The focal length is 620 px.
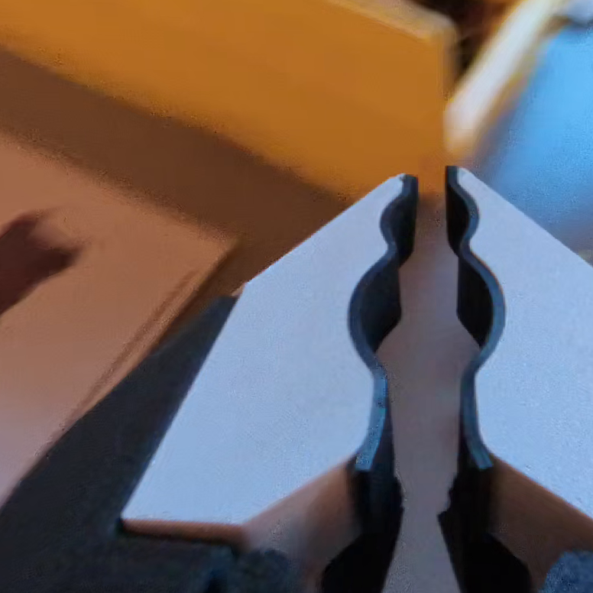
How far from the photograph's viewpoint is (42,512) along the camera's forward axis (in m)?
0.08

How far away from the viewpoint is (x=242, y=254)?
0.823 ft

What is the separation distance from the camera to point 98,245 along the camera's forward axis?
0.25m

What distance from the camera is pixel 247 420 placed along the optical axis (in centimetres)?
8.1

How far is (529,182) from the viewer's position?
0.877ft
